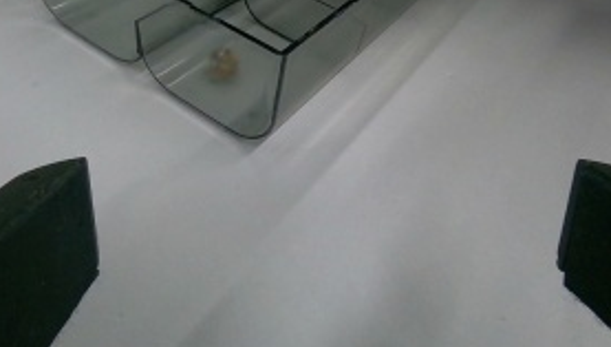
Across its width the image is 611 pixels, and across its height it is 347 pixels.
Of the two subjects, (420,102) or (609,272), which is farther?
(420,102)

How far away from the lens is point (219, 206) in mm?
156

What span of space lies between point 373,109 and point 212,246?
0.090 meters

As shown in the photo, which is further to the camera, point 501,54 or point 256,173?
point 501,54

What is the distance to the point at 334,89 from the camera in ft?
0.660

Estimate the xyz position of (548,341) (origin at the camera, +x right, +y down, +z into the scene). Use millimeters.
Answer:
(72, 49, 148)

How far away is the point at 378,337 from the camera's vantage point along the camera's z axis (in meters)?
0.139

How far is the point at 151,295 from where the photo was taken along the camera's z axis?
0.135 m

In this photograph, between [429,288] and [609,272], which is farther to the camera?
[429,288]

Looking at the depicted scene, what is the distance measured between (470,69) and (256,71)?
124mm

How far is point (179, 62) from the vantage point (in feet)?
0.546

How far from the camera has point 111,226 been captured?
0.145 m

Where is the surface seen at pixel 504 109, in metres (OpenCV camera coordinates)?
(0.087, -0.028, 0.212)

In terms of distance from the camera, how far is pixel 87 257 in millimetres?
82

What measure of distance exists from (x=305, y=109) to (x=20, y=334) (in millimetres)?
139

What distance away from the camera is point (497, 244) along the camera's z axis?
0.547ft

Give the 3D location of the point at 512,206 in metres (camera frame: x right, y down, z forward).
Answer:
(0.075, 0.012, 0.178)

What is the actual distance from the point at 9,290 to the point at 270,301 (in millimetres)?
85

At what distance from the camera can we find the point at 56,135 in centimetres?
16.2

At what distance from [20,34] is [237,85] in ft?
0.346

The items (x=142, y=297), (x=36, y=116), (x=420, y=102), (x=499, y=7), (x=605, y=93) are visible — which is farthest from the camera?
(x=499, y=7)

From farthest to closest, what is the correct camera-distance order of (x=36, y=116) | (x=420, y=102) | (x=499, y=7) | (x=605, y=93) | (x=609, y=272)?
(x=499, y=7) > (x=605, y=93) > (x=420, y=102) > (x=36, y=116) > (x=609, y=272)

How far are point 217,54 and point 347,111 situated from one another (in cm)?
6.4
